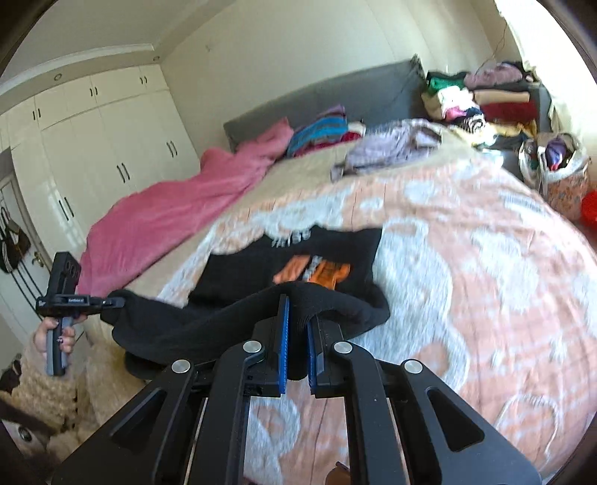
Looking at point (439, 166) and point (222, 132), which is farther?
point (222, 132)

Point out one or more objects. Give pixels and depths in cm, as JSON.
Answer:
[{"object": "pink blanket", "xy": [168, 220], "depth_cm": 89.2}]

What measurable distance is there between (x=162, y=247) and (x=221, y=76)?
7.957ft

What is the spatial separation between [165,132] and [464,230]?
3.20 m

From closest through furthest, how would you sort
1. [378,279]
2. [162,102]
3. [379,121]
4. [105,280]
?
[378,279]
[105,280]
[379,121]
[162,102]

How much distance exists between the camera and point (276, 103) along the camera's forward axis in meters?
2.04

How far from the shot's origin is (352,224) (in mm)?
508

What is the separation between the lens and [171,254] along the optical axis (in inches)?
33.41

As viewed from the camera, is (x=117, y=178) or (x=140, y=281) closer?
(x=140, y=281)

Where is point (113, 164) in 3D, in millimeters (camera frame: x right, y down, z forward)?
(-1970, -864, 1754)

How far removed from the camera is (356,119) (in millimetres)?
1804

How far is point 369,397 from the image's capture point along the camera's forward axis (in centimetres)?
5.3

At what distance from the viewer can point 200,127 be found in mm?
2566

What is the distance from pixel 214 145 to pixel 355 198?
8.742 feet

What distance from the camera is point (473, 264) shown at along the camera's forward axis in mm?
259

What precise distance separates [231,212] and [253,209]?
11.53 inches

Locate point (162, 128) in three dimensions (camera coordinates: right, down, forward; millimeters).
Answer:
(-1744, -1508, 2301)

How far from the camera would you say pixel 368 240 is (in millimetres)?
396
